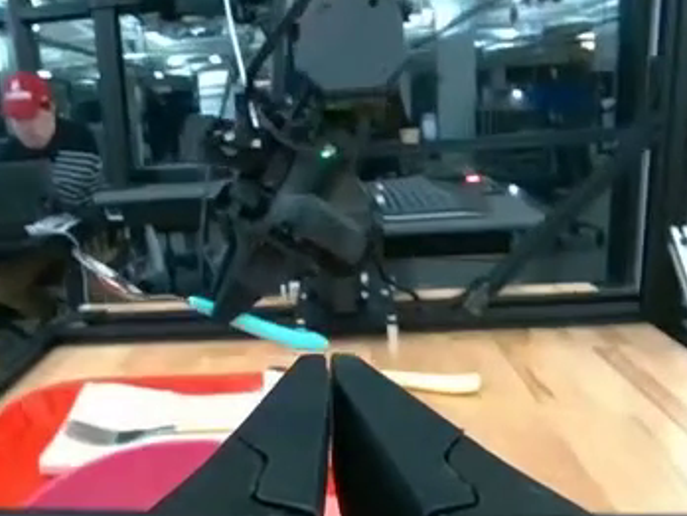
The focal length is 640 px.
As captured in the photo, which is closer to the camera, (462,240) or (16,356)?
(16,356)

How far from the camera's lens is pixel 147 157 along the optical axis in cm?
122.7

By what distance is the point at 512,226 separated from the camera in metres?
1.094

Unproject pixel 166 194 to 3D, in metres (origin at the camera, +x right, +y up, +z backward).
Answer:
(-0.321, 0.114, -1.130)

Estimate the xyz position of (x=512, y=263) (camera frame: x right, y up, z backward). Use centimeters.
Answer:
(19.9, -0.8, -80.1)

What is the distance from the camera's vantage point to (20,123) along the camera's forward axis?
7.889 feet

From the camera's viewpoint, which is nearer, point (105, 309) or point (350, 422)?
point (350, 422)

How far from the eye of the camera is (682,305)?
2.532 feet

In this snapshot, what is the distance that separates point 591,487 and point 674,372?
24.3 cm

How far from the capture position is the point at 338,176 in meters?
0.431

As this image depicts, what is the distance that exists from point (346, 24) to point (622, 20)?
384.2 cm

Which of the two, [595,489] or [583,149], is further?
[583,149]

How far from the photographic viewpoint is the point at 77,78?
3394mm

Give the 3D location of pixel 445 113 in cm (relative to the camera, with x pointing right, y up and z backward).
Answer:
(55.4, 80.7, -371.4)

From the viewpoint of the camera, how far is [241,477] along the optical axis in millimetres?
63

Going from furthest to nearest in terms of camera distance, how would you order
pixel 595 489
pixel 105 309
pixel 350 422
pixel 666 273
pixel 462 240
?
1. pixel 462 240
2. pixel 105 309
3. pixel 666 273
4. pixel 595 489
5. pixel 350 422

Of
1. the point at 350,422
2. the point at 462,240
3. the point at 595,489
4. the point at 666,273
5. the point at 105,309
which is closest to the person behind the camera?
the point at 350,422

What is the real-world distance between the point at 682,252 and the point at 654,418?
0.845 feet

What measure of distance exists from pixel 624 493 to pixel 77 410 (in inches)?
17.02

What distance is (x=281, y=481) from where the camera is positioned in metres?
0.063

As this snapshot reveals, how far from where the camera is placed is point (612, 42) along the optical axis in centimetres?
374.8

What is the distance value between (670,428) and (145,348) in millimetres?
546

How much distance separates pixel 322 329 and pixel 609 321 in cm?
33.6
